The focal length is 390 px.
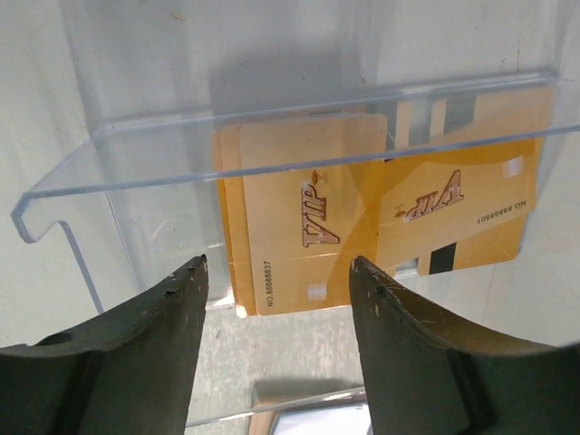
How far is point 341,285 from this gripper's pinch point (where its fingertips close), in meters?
0.04

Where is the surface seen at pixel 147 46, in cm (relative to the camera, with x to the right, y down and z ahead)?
(-5.0, -6.0, 13.5)

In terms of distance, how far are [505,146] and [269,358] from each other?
0.514ft

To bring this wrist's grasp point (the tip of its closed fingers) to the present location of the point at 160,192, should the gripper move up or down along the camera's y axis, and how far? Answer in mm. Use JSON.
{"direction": "up", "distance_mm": 30}

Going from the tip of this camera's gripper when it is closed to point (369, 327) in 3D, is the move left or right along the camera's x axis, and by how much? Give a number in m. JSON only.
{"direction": "right", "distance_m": 0.028}

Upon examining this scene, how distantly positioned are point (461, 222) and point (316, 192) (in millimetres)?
79

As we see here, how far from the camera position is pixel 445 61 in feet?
0.51

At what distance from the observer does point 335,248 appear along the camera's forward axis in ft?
0.54

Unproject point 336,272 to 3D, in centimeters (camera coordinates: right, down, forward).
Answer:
(2.0, 2.4, 17.1)

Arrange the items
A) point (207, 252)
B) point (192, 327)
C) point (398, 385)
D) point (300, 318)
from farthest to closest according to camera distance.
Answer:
point (300, 318) > point (207, 252) > point (192, 327) > point (398, 385)

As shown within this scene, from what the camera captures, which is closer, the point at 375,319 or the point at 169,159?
the point at 375,319

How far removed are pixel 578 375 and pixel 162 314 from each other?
0.262 ft

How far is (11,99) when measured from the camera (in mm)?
135

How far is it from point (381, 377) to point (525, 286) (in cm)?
16.0

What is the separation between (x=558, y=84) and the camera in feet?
0.55

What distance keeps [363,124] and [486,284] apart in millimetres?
123

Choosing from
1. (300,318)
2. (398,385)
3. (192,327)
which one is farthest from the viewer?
(300,318)

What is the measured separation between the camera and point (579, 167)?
0.19 m

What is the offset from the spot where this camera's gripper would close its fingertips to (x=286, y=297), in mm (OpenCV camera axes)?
(3, 16, 24)

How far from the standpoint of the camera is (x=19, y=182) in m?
0.15

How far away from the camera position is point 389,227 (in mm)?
178

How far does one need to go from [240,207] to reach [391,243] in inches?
2.99

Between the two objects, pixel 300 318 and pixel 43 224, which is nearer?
pixel 43 224

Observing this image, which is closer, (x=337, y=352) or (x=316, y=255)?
(x=316, y=255)

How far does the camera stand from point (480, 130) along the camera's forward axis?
165 millimetres

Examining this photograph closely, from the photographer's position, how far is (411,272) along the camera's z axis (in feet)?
0.65

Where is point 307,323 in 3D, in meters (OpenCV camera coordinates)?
(0.009, 0.056, 0.206)
